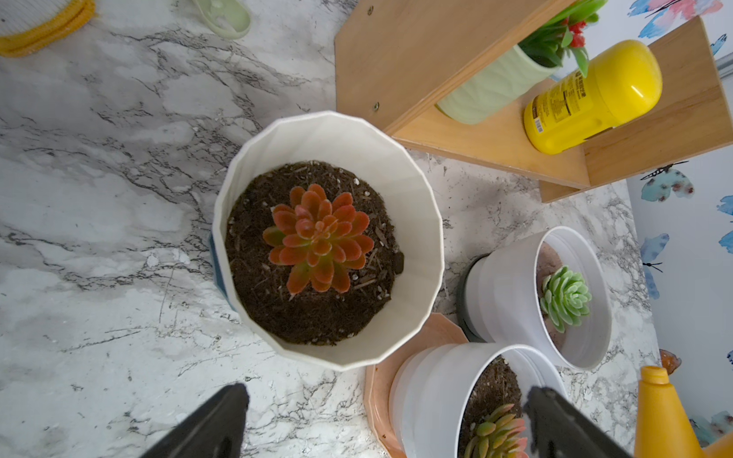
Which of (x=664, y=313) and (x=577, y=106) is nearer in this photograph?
(x=577, y=106)

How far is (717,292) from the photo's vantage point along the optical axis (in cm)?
56.7

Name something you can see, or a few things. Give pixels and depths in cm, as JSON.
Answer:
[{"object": "succulent", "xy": [318, 239], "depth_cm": 17.9}]

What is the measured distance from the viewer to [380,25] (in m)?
0.275

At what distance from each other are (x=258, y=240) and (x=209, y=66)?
0.186 metres

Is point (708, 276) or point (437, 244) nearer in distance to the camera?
point (437, 244)

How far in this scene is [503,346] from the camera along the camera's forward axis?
21.7cm

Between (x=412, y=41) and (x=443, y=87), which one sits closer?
(x=443, y=87)

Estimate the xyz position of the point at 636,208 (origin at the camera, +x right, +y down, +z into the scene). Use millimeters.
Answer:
(680, -49, 704)

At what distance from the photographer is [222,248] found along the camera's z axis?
14.1 cm

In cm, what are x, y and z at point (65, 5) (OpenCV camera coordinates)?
(-21.7, -15.1, 23.4)

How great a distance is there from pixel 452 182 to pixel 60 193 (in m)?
0.376

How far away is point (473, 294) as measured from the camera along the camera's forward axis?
32.8cm

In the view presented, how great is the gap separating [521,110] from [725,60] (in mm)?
626

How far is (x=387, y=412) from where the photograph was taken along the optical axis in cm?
28.5

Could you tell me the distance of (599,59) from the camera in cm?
29.3

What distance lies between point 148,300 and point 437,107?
0.292 metres

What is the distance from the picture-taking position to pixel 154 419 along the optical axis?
21.6cm
